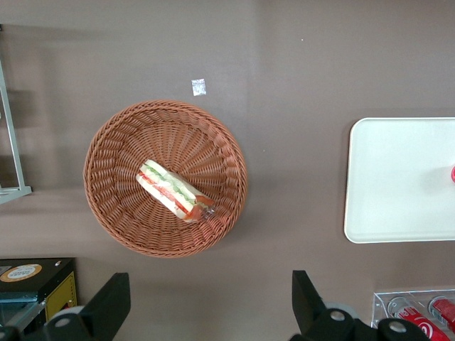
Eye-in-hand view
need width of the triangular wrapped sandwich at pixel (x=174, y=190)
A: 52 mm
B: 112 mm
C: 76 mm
A
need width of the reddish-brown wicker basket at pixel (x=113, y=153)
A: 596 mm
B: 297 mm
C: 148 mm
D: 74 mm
B
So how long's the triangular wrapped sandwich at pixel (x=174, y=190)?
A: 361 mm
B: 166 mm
B
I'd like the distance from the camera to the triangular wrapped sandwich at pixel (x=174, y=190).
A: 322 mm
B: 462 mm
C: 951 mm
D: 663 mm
B
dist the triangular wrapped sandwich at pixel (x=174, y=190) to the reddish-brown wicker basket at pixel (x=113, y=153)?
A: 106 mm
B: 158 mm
B
